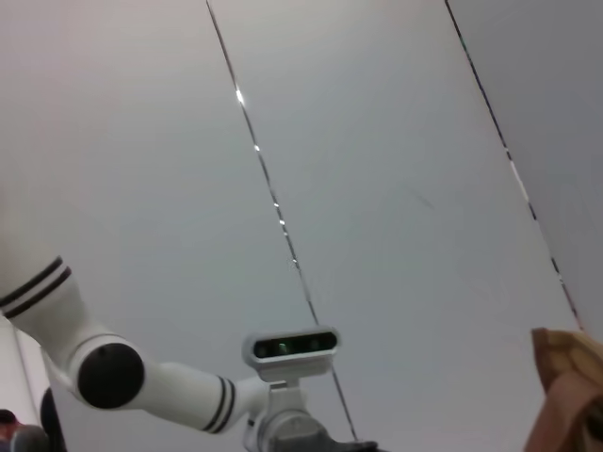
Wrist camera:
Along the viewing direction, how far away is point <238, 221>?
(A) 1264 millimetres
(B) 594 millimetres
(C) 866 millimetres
(C)
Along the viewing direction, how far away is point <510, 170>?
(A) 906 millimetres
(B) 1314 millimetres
(A)
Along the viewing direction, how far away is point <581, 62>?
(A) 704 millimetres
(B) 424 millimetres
(A)
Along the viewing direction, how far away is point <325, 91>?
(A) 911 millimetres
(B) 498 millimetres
(A)
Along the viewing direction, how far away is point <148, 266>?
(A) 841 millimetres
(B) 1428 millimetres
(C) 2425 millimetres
(A)
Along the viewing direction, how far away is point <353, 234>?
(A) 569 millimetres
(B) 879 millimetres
(B)
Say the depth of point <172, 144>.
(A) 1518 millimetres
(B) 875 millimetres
(B)
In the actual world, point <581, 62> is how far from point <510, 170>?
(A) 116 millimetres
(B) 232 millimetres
(B)
